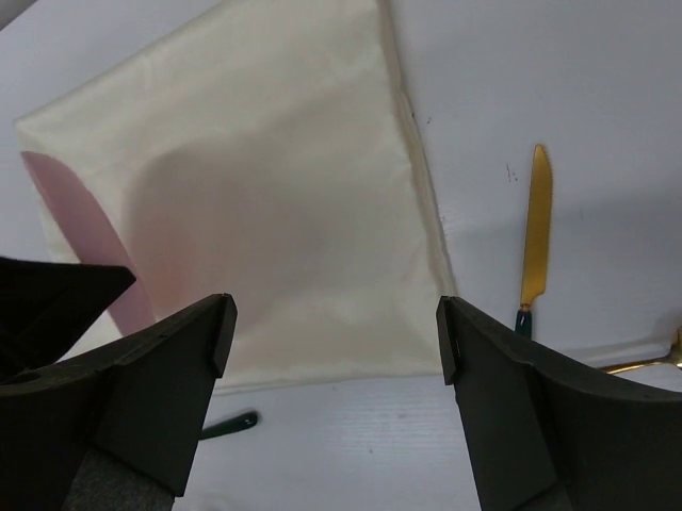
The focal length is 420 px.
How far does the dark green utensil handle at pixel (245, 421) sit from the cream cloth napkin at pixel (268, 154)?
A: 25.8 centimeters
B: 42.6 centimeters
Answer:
A
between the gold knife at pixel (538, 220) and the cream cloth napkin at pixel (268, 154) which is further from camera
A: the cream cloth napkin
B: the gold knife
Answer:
A
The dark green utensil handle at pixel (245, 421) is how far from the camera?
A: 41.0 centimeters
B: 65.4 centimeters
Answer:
A
